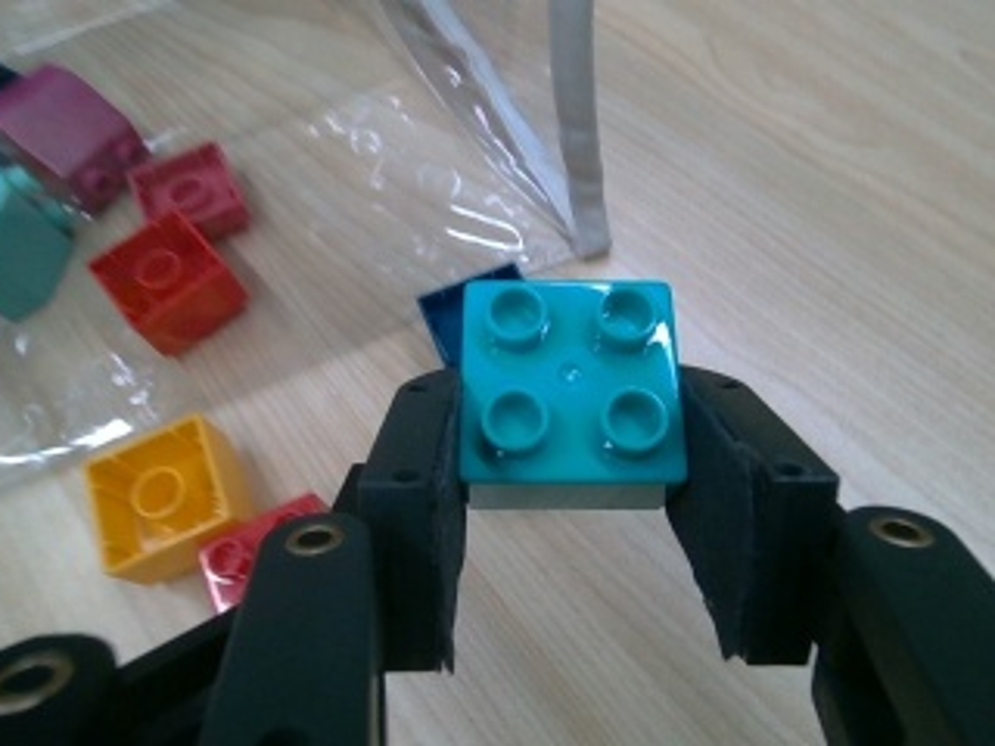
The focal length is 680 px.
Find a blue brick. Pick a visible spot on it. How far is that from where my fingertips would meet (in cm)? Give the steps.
Where the fingertips would meet: at (565, 412), depth: about 11.2 cm
Blue brick: at (570, 421), depth: about 9.9 cm
Ahead = object depth - fingertip depth = 9.9 - 11.2 = -1.3 cm
Right of the fingertips: about 0.0 cm
Down from the fingertips: about 0.1 cm
Distance = sqrt(ahead^2 + right^2 + down^2) = sqrt((-1.3)^2 + 0.0^2 + 0.1^2) = 1.3 cm
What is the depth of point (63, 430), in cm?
20.1
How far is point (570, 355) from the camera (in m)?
0.107
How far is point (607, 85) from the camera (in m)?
0.252
